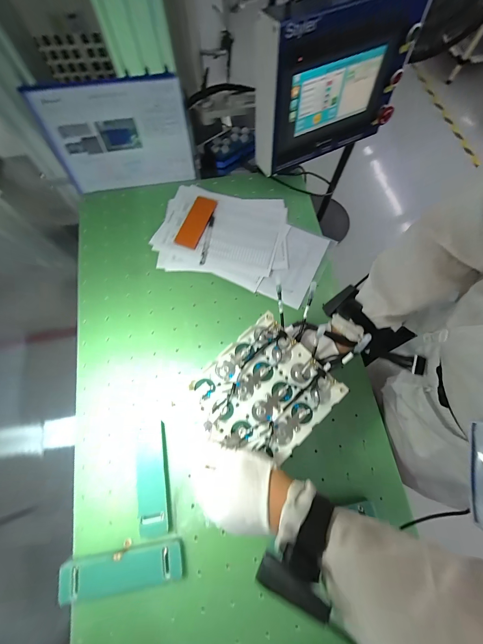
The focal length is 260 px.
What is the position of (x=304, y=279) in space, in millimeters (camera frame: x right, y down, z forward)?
(152, -103, 630)

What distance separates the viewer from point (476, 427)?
0.265 meters

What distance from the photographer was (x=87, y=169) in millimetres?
627

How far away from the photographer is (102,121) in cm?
55.8

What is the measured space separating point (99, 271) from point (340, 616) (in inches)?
27.26

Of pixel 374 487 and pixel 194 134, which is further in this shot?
pixel 194 134

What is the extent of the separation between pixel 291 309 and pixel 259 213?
0.273 metres

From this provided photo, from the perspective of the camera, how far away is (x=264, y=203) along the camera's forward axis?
0.687 m

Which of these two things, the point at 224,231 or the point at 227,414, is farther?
the point at 224,231

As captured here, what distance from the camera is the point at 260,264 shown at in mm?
631

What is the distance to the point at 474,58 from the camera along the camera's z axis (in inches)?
69.36

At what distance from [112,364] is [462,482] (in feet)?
2.207

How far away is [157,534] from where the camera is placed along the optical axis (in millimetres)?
462

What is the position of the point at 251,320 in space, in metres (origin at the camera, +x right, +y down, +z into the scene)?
(0.023, -0.003, 0.598)

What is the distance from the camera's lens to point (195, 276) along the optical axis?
626 mm

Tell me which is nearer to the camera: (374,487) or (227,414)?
(227,414)

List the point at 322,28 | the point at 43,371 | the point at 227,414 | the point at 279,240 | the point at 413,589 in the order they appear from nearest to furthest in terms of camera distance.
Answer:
the point at 413,589
the point at 227,414
the point at 322,28
the point at 279,240
the point at 43,371

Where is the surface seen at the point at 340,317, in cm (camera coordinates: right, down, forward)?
(16.2, -0.7, 42.8)

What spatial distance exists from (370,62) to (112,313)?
0.756m

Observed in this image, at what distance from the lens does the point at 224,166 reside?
2.382 feet

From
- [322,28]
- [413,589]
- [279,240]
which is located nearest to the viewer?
[413,589]

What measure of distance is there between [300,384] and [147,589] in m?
0.437

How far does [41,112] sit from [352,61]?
24.72 inches
